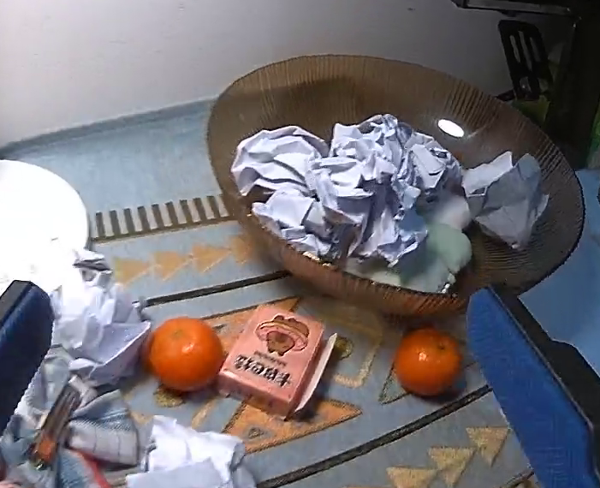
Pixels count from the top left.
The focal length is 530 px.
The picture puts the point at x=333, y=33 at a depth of 43.0 cm.
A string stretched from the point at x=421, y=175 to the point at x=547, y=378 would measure 27.4 cm.
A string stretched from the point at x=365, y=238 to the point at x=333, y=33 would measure 22.6 cm.
